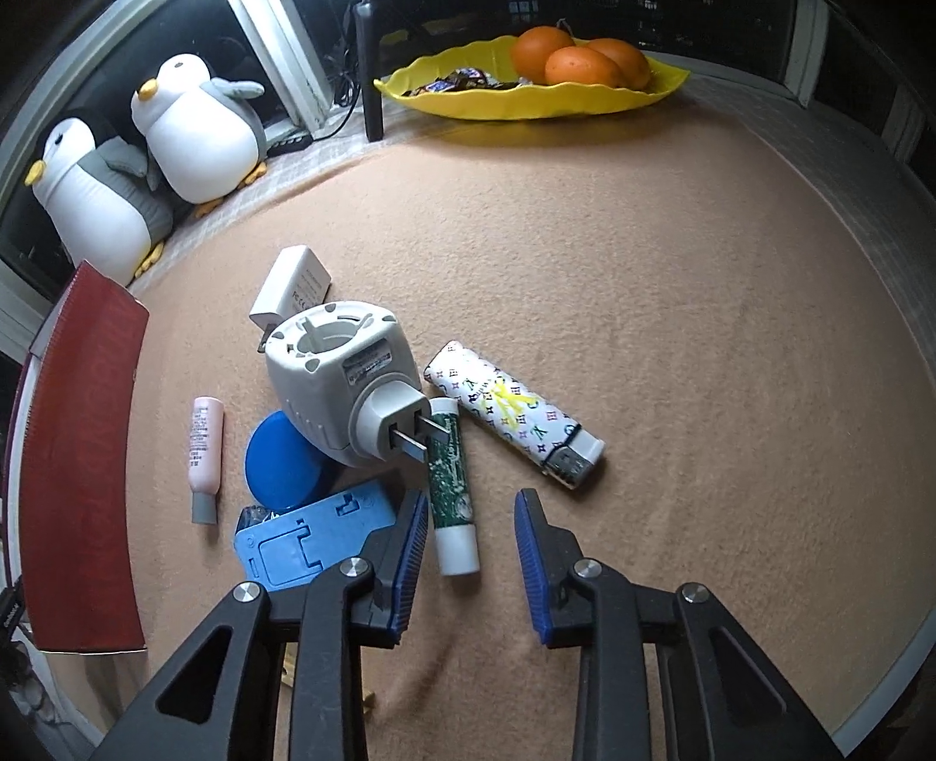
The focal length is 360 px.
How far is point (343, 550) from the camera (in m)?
0.133
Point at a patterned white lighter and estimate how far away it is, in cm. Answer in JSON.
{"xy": [515, 416], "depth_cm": 14.5}
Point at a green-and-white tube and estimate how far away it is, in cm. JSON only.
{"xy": [451, 492], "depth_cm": 13.5}
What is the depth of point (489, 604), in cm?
13.0
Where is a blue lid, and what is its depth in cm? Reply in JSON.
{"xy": [284, 463], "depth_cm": 15.2}
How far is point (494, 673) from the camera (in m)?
0.119
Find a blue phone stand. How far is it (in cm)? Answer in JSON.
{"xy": [310, 539], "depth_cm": 13.4}
